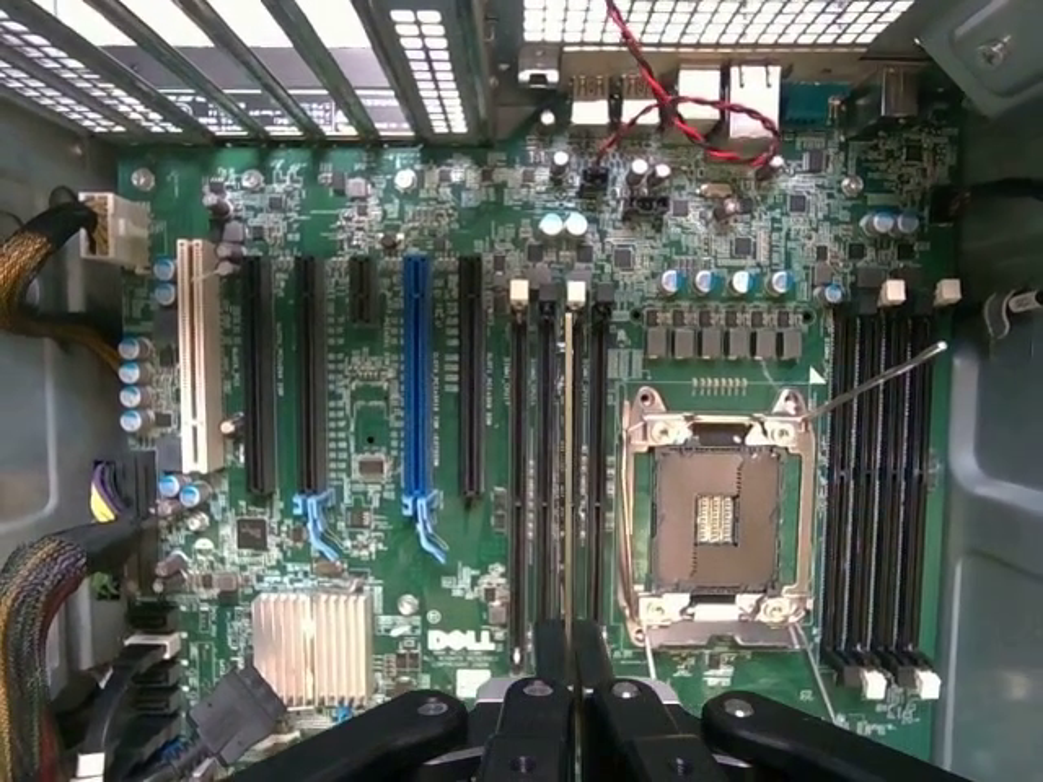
Question: If you push the empty processor socket toward the centre of the photo, on which side of it are you, right or left? Return JSON.
Answer: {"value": "right"}

Question: To put the heatsink on the opposite side of the empty processor socket in the camera's view, should it be moved right or left? Return JSON.
Answer: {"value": "right"}

Question: Between saying the heatsink is on the photo's right and saying it is on the photo's left, which is accurate, the second or the first? Return JSON.
Answer: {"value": "the second"}

Question: If the photo were rotated 90 degrees clockwise, which would be further left: the empty processor socket or the heatsink? Return JSON.
Answer: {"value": "the heatsink"}

